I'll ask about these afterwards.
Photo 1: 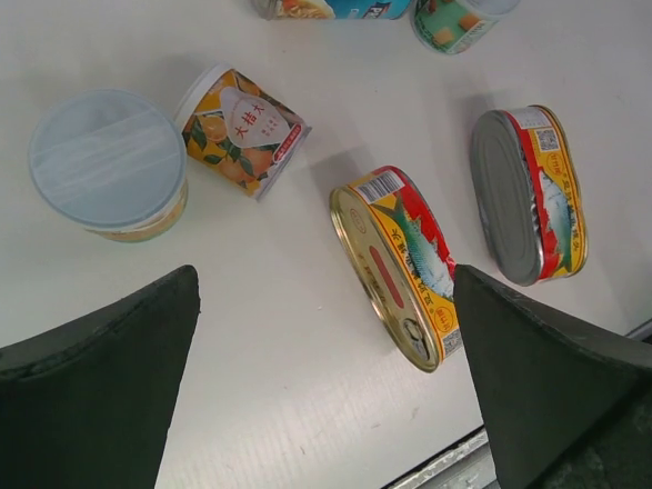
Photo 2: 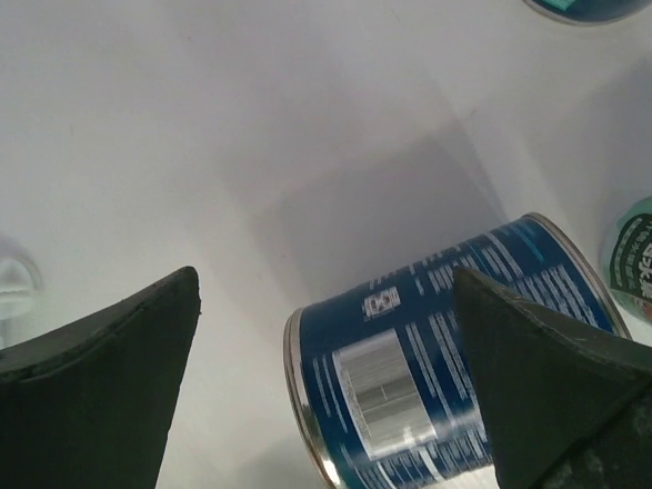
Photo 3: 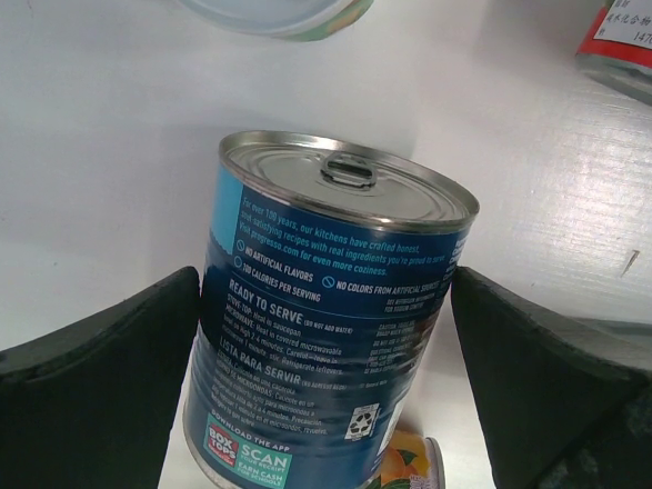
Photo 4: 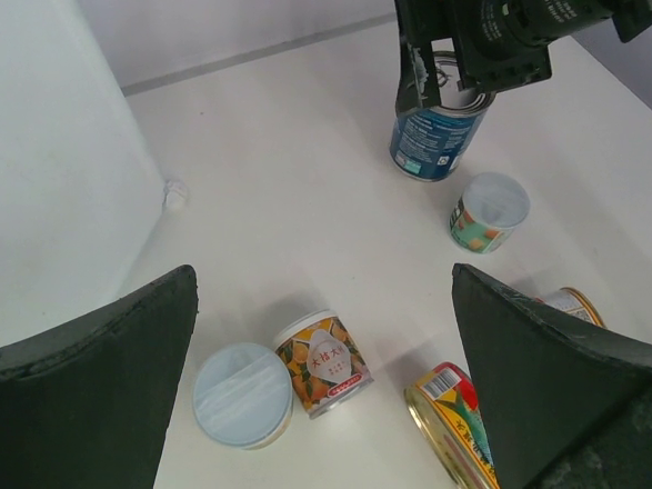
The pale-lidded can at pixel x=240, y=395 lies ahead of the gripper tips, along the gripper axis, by 2.7 centimeters.
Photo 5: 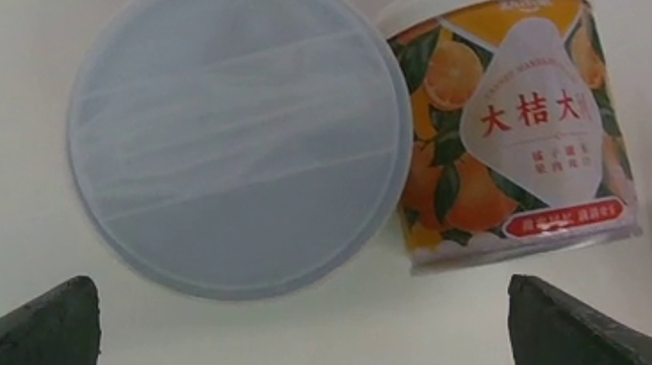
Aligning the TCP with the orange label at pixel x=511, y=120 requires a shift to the right.
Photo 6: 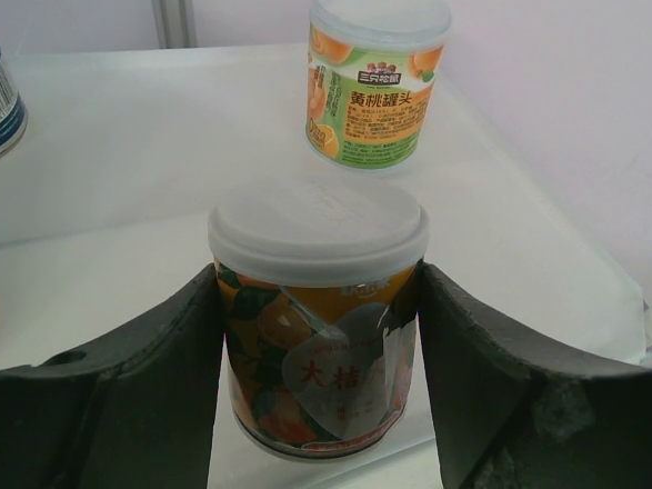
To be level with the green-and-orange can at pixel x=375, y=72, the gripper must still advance 11.4 centimeters.
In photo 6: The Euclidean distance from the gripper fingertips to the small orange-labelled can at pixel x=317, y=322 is 4.6 centimeters.
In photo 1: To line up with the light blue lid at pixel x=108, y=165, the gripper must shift left.
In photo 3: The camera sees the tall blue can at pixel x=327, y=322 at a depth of 11.2 centimeters.
